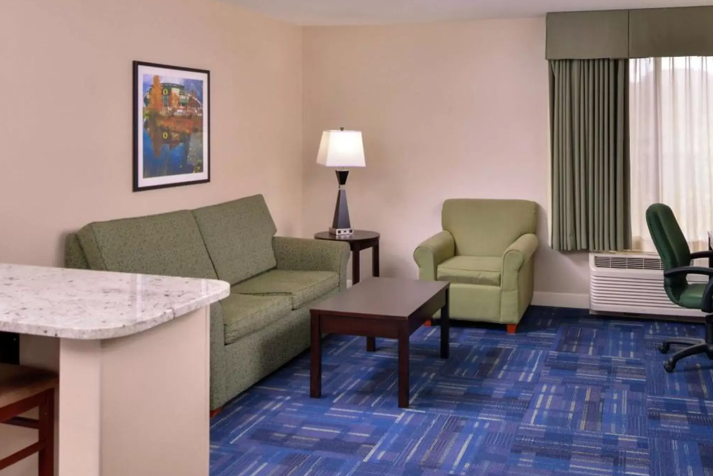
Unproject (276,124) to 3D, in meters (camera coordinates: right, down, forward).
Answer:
(-0.59, -0.84, 6.17)

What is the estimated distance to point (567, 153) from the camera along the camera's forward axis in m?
5.75

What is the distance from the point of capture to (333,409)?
3.91m

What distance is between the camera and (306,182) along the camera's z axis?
21.6 ft

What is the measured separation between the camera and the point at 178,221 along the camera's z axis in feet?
15.3

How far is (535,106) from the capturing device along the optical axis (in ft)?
19.5

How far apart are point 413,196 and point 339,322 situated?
2450mm

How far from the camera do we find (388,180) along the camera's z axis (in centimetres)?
639

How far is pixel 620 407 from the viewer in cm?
385

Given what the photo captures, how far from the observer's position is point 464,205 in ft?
19.9

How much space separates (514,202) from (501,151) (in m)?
0.40

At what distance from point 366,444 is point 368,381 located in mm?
893

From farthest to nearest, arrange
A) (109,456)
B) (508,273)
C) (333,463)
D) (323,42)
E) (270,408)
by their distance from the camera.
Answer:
(323,42), (508,273), (270,408), (333,463), (109,456)

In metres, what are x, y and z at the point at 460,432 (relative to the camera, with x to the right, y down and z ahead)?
(0.46, 0.87, 3.58)

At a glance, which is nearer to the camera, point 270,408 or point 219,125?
point 270,408

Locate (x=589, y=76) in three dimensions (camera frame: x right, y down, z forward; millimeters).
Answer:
(1620, -1121, 5670)

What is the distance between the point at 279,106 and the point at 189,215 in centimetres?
171

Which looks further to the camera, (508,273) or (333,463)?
(508,273)

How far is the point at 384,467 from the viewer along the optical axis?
3.21 m

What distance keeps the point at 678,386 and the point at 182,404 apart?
111 inches

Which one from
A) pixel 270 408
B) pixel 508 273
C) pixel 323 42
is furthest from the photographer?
pixel 323 42

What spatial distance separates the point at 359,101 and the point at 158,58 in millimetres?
2037

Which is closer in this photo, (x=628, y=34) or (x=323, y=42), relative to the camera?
(x=628, y=34)
